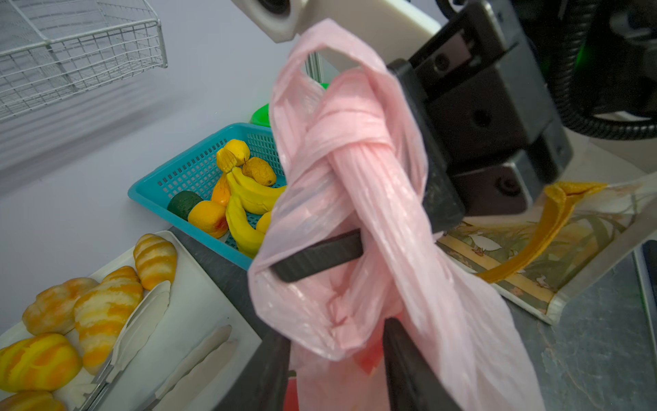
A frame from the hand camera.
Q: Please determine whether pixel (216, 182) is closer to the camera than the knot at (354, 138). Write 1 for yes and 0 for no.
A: 0
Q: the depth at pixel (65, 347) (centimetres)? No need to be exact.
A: around 31 cm
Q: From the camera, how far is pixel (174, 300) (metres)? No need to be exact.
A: around 0.36 m
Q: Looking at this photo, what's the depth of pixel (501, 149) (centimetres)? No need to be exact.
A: around 8 cm
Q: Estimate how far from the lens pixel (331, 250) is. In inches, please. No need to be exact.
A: around 3 in
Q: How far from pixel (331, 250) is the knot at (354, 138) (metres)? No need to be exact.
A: around 0.04 m
